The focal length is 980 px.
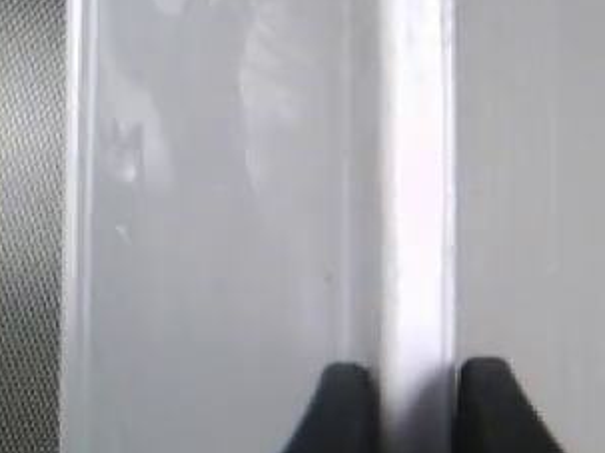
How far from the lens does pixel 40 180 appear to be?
13.99 inches

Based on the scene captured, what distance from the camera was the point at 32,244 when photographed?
0.36 meters

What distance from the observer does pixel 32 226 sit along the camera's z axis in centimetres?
35.5

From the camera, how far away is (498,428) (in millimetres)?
98

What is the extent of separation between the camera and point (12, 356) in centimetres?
35.4

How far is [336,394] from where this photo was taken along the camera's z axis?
0.11 metres

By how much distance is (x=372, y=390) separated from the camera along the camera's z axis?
0.11m

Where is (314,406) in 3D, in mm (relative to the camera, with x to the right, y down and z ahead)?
(1, 19, 107)

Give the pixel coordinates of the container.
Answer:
(420, 194)

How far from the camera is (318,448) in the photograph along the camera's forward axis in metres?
0.10
